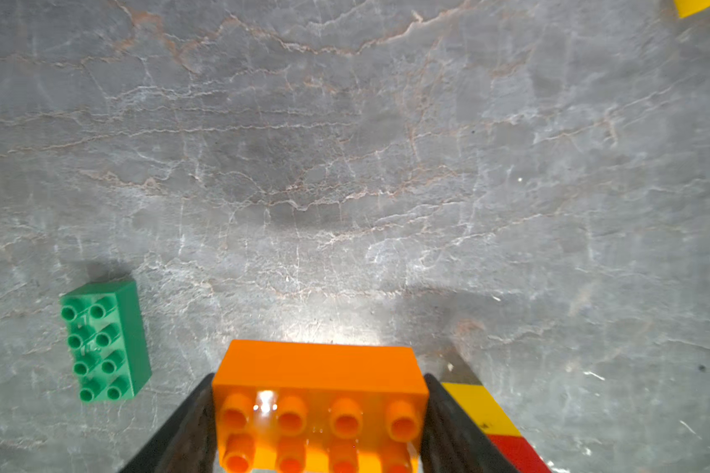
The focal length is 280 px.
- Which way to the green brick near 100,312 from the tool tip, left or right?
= left
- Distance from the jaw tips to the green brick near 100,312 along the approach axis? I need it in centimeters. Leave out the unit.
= 5.9
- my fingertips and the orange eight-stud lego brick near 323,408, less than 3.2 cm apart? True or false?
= True.
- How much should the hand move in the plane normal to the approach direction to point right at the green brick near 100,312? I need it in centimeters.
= left: 12.5 and down: 2.6
